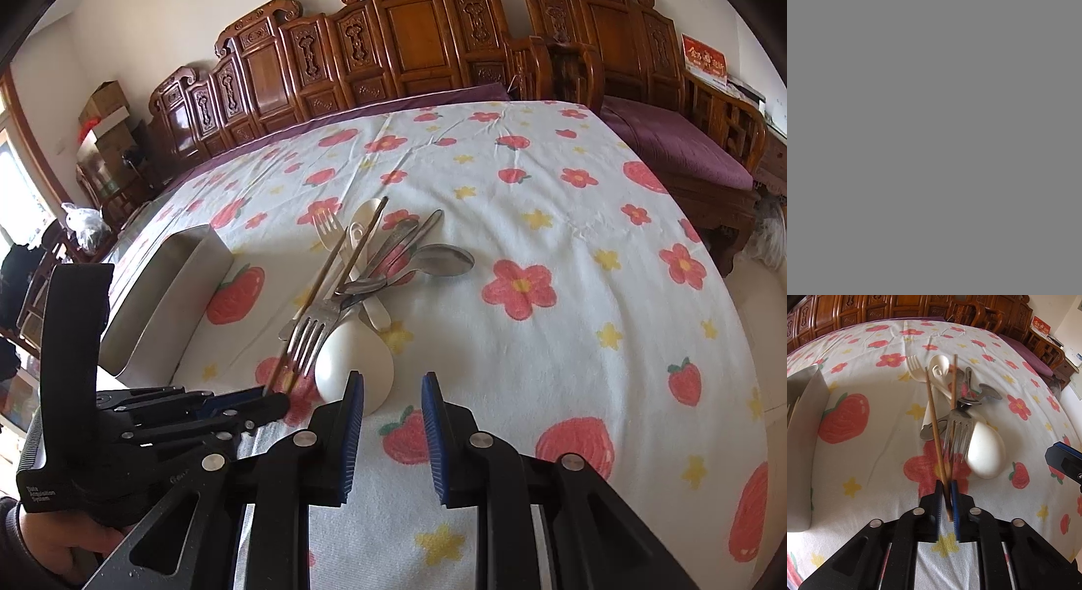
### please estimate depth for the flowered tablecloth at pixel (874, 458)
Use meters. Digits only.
0.132

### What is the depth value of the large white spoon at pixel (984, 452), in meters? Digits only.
0.129

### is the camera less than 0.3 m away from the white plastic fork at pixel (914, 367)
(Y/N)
Y

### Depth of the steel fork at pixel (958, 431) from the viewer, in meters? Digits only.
0.135

